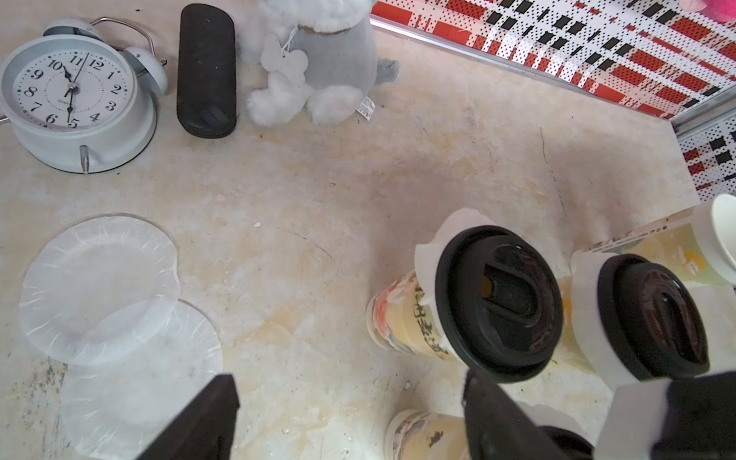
From where the picture was taken, point (153,194) is about 321 mm away.
From where the picture was taken, the husky plush at (320,9) is about 266 mm away.
The range from the camera to the white alarm clock at (75,103) is 277 mm.
The black case at (206,71) lies at roughly 338 mm from the camera.
